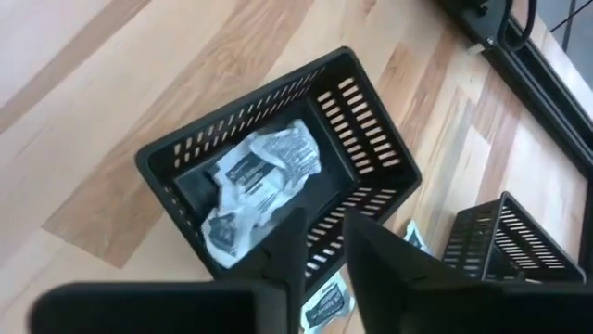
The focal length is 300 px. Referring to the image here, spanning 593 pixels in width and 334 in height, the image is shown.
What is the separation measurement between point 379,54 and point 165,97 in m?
0.211

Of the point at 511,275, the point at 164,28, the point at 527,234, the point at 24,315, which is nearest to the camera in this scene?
the point at 24,315

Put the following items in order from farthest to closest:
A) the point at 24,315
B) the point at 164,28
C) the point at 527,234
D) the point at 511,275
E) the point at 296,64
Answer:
the point at 511,275 → the point at 527,234 → the point at 296,64 → the point at 164,28 → the point at 24,315

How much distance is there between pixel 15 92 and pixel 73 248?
0.092m

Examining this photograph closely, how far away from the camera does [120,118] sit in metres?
0.185

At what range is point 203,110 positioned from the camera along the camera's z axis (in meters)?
0.210

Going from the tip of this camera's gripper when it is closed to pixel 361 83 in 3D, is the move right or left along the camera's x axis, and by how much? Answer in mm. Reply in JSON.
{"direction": "right", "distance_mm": 35}

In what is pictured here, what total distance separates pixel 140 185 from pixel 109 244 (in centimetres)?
3.8

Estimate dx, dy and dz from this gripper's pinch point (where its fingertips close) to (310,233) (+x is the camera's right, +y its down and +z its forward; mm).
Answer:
(-1, 29, 111)

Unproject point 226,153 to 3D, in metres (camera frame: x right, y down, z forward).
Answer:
(-0.049, -0.010, 0.209)

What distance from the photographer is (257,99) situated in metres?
0.174

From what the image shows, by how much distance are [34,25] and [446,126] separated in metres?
0.358

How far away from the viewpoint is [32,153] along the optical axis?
16.3 cm

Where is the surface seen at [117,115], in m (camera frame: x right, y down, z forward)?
(-0.112, -0.033, 0.185)

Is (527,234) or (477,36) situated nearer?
(527,234)

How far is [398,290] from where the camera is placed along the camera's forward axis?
0.062 meters

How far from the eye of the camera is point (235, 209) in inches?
7.90

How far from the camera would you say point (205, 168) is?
0.202 meters

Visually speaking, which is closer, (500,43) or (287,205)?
(287,205)

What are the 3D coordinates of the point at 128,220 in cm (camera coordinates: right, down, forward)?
(-10.2, 3.1, 17.9)

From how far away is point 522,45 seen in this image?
38.0 centimetres

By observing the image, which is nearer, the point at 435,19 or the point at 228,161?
the point at 228,161

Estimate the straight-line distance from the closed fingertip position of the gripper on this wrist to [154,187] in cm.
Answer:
8.4

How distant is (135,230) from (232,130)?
0.084 m

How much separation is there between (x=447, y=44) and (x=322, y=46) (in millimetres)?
184

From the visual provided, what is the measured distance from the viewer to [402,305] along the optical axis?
6.0cm

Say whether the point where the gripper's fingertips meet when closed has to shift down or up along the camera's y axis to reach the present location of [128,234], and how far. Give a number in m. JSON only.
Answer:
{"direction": "down", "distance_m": 0.021}
